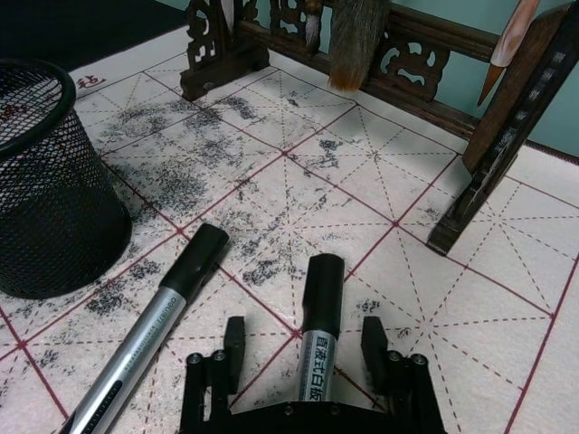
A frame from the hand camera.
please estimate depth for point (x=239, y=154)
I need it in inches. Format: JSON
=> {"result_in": 11.0}
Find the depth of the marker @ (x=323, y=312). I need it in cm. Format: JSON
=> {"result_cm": 17.9}
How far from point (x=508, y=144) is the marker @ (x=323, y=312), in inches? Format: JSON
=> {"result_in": 5.2}
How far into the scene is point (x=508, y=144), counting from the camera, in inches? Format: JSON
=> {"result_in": 7.3}
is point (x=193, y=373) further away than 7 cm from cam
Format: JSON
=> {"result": true}
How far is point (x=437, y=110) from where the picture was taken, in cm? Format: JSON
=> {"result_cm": 22.3}
